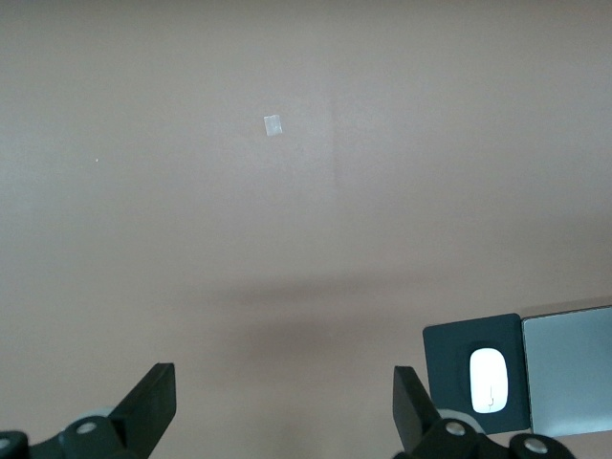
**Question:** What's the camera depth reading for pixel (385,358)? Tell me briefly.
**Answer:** 618 millimeters or so.

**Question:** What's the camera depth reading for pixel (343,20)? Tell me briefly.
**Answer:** 562 millimeters or so.

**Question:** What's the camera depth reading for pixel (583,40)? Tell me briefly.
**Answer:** 561 millimeters or so.

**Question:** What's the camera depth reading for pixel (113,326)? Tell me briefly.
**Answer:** 619 millimeters or so.

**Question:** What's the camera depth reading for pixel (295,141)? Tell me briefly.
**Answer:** 583 millimeters or so.

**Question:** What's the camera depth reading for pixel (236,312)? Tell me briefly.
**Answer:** 613 millimeters or so.

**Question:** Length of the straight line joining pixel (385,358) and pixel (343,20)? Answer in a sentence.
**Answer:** That's roughly 542 millimeters.

